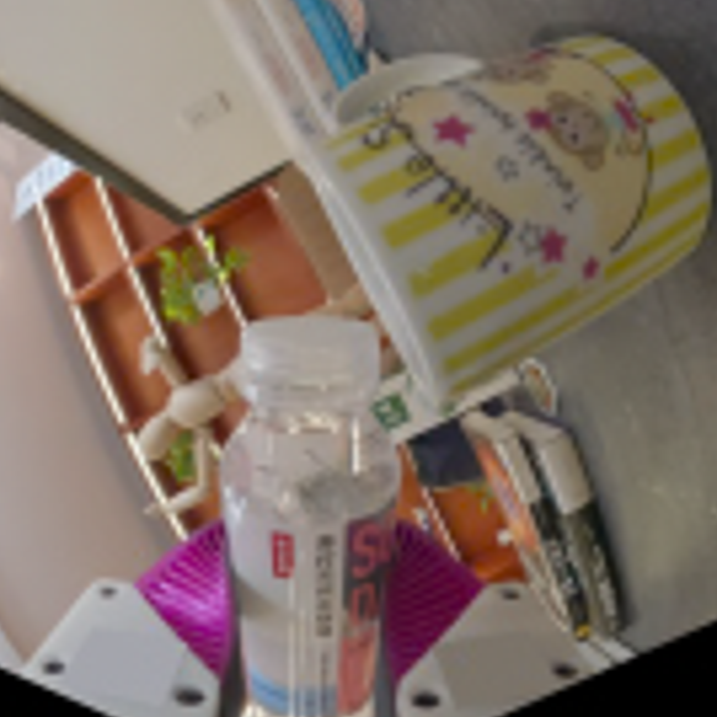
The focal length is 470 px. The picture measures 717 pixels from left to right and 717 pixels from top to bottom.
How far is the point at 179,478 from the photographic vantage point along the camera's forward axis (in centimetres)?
254.3

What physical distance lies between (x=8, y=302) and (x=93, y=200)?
873 mm

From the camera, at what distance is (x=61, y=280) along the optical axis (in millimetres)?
2269

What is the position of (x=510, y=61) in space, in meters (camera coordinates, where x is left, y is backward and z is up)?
(-0.043, -0.100, 0.077)

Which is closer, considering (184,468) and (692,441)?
(692,441)

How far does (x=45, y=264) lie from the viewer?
2.35 m

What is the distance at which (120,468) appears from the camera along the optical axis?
231.9 cm

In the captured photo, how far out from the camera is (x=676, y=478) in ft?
0.58

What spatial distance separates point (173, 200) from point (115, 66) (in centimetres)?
57.2

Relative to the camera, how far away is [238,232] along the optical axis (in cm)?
241.6

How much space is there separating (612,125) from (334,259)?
3.111 ft

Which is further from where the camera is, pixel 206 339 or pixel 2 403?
pixel 206 339

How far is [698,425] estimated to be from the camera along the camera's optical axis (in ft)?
0.48

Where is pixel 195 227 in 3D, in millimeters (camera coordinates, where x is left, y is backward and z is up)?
(830, -2229, 670)

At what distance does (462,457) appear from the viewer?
1.01 metres

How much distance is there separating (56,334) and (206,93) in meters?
2.10

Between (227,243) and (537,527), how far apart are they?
7.761 ft

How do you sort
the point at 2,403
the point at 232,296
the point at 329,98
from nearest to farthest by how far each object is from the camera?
the point at 329,98
the point at 2,403
the point at 232,296

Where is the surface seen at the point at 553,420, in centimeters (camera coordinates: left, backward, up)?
(-15.1, -33.7, -4.9)

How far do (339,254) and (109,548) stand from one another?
1.91 metres

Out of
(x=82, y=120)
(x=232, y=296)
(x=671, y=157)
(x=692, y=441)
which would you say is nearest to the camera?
(x=671, y=157)

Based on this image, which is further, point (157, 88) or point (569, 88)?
point (157, 88)

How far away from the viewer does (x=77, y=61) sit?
48.9 centimetres
